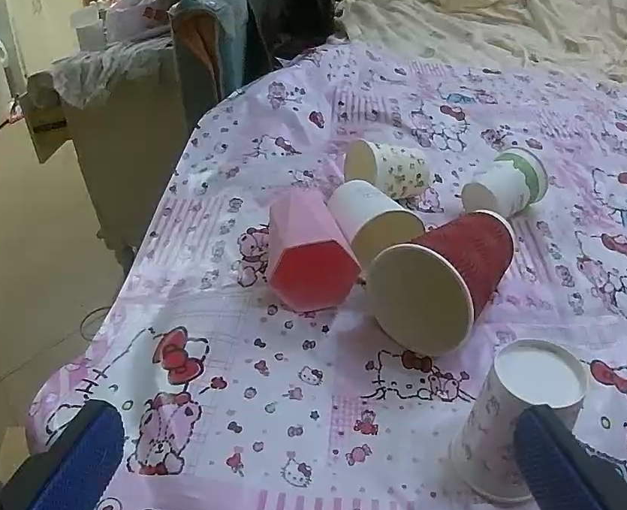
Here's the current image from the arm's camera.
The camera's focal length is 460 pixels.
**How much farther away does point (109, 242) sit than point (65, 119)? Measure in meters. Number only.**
0.216

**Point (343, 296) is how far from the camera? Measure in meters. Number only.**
0.359

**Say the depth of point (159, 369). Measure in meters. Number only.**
0.304

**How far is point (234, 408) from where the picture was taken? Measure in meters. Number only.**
0.273

